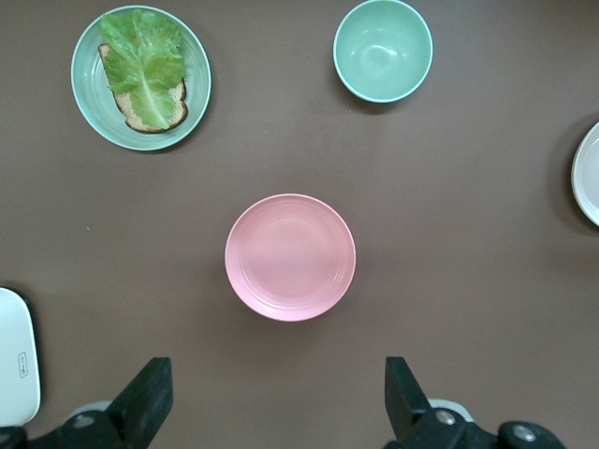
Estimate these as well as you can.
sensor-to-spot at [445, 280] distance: 0.579 m
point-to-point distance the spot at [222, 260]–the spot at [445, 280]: 0.357 m
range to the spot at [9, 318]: 0.543 m
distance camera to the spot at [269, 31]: 0.529 m
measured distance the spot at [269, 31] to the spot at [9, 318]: 0.580 m
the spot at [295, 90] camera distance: 0.541 m
